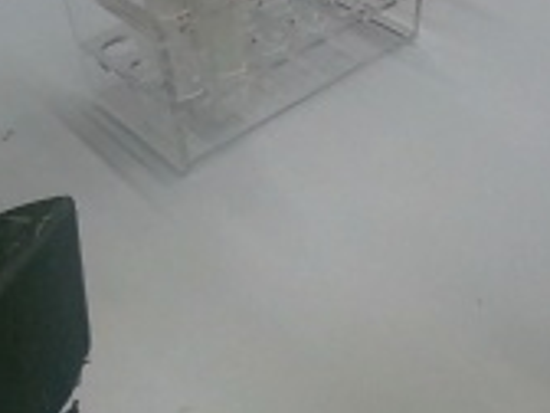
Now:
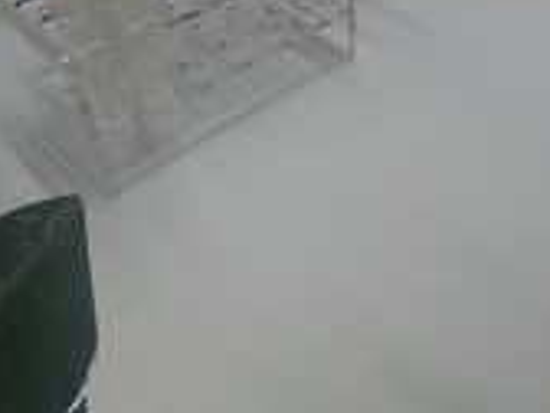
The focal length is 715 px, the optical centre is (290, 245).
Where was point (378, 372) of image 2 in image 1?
[488, 350]
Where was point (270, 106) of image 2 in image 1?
[335, 86]
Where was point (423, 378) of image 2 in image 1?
[537, 357]
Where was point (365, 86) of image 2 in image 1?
[430, 68]
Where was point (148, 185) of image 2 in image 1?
[219, 163]
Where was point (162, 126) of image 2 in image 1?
[232, 102]
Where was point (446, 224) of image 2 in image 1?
[536, 204]
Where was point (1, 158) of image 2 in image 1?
[56, 135]
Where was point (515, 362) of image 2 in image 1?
out of view
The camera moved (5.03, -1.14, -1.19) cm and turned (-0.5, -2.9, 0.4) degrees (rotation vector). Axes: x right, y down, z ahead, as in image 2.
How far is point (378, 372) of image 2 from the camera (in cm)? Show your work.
Same point in image 1: (488, 350)
Lens distortion: small
With the camera's turn undone = (488, 350) rotated by (0.5, 2.9, -0.4) degrees = (528, 344)
Disparity in x = 528 - 378 = 150 px
Pixels from centre = 528 - 290 = 238 px
Depth = (focal length * move right - pixels from centre * move ahead) / disparity = (715 * 5.03 - 238 * (-1.19)) / 150 = (3596.45 - (-283.22)) / 150 = 3879.67 / 150 = 25.9 cm
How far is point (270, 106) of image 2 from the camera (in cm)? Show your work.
Same point in image 1: (335, 86)
Lens distortion: small
With the camera's turn undone = (335, 86) rotated by (0.5, 2.9, -0.4) degrees = (370, 78)
Disparity in x = 370 - 270 = 100 px
Pixels from centre = 370 - 290 = 80 px
Depth = (focal length * move right - pixels from centre * move ahead) / disparity = (715 * 5.03 - 80 * (-1.19)) / 100 = (3596.45 - (-95.2)) / 100 = 3691.65 / 100 = 36.9 cm
